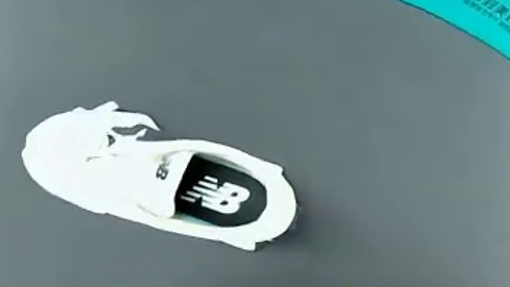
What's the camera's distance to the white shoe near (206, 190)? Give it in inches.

About 11.2 in from the camera.

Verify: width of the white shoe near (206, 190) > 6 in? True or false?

False

